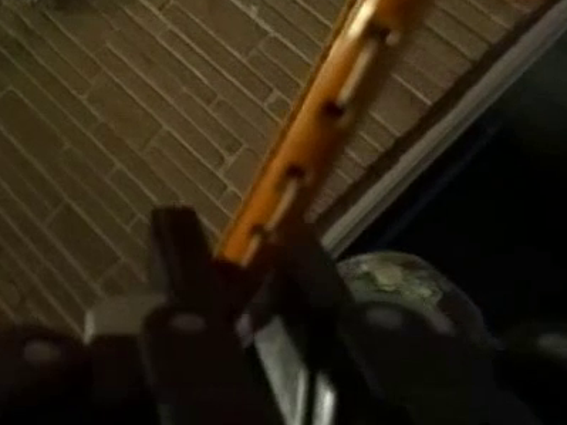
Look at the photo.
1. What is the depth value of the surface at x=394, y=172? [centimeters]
~315.3 centimeters.
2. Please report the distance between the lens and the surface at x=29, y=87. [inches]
~131.2 inches.
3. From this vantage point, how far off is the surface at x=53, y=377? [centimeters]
~11.4 centimeters.
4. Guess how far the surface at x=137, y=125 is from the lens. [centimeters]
~325.6 centimeters.
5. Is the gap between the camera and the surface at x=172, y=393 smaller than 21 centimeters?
Yes.
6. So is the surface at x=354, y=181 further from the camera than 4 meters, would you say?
No.
